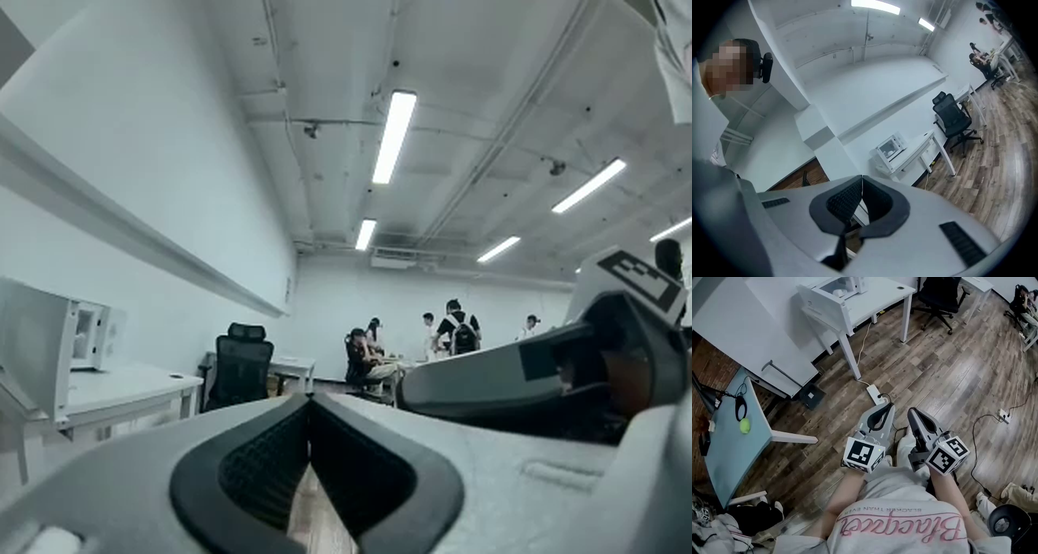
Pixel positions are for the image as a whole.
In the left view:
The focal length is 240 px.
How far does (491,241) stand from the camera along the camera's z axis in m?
5.26

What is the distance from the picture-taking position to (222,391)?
1.71 meters

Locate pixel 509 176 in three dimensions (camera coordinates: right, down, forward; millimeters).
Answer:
(2605, -1553, 3352)

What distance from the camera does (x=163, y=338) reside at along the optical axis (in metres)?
1.37

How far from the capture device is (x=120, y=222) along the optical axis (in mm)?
937

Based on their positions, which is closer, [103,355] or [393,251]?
[103,355]

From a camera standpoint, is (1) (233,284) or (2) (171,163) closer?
(2) (171,163)

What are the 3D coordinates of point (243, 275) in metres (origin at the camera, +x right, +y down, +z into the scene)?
(-1.112, -0.018, 2.454)

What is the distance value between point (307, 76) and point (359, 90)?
515 mm

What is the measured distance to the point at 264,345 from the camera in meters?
2.04

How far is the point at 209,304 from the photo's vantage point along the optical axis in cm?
203.2

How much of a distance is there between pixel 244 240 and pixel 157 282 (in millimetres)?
1213

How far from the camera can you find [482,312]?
541.2cm

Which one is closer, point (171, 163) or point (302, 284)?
point (171, 163)

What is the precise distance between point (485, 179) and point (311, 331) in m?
4.32

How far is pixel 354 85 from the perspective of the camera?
193.7 centimetres

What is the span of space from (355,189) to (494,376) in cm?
384.1

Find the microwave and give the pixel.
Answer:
[43, 338]
